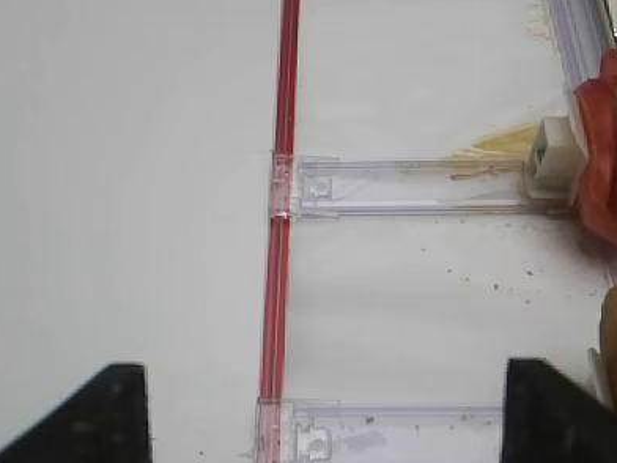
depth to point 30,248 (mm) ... 396
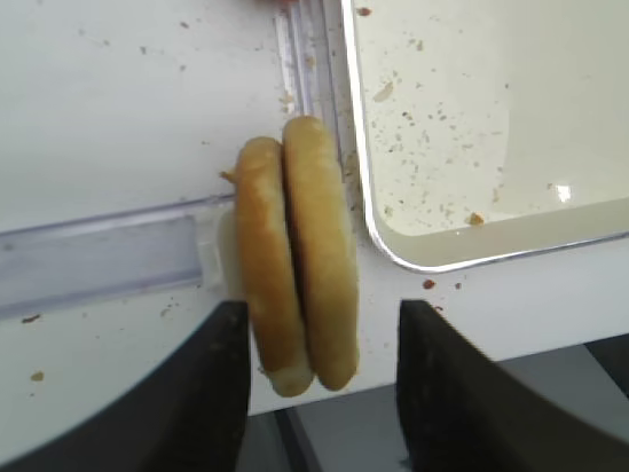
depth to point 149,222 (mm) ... 232
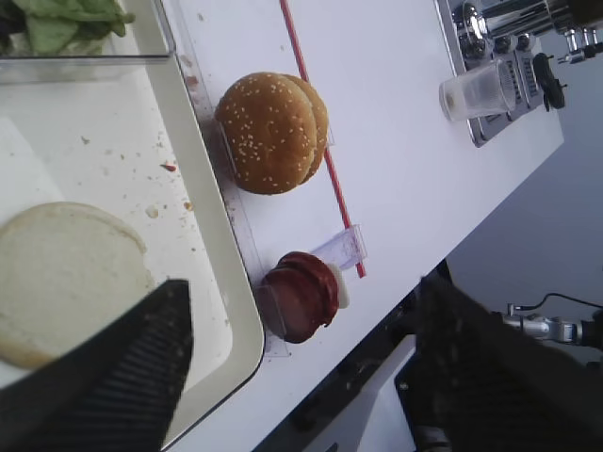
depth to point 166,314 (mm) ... 99
